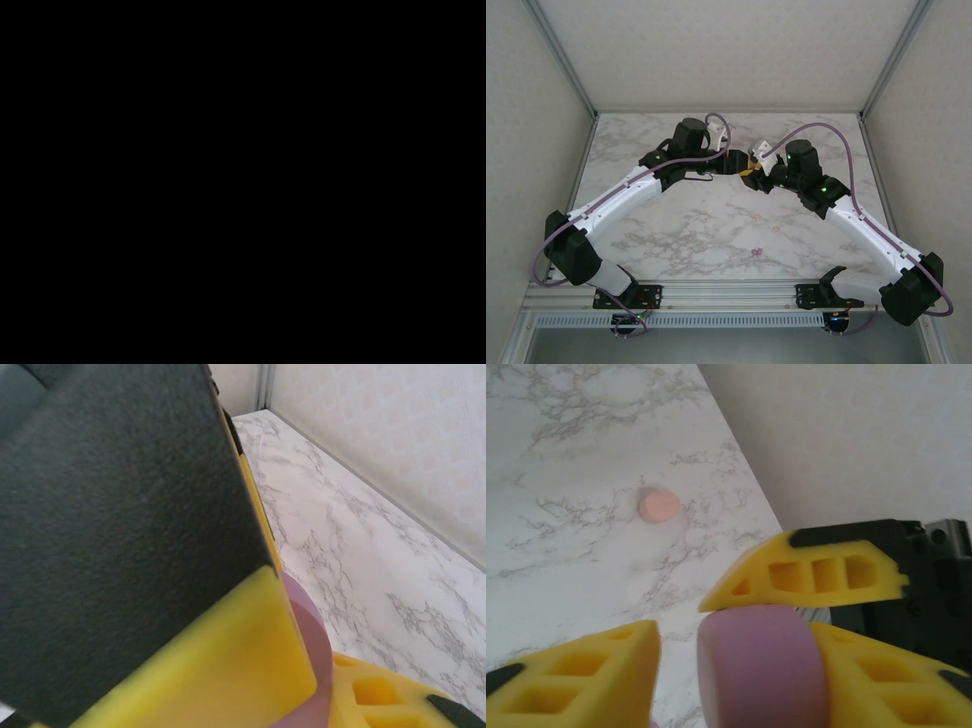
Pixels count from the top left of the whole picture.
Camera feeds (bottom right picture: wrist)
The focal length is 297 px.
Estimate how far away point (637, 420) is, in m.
0.447
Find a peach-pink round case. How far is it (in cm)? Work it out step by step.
Pixel: (659, 506)
Edge pixels: (640, 515), (677, 497)
Size in pixels = √((677 − 640)² + (515 − 497)²) = 41 px
True size ≈ 5.9 cm
Distance from the camera = focal length × true size / size in pixels = 297 × 5.9 / 41 = 42.7 cm
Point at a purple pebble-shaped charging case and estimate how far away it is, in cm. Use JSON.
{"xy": [759, 668], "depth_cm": 6.5}
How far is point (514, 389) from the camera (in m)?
0.332
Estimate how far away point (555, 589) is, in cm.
30.9
